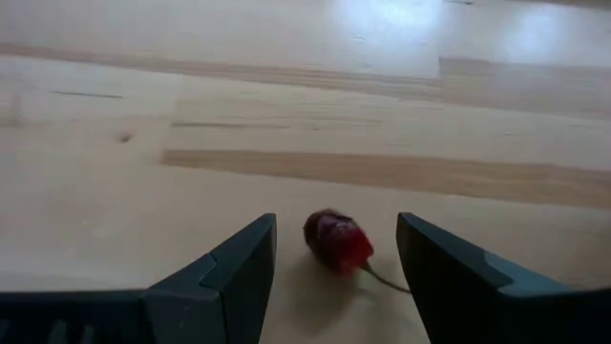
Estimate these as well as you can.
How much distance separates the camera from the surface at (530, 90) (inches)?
5.9 inches
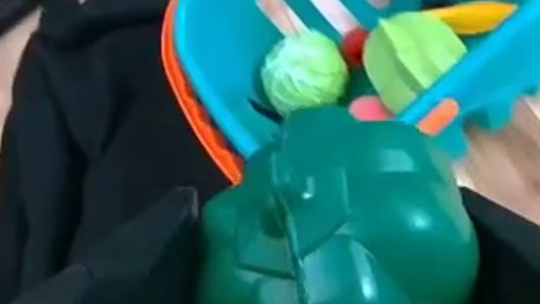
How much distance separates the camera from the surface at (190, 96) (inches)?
11.3 inches
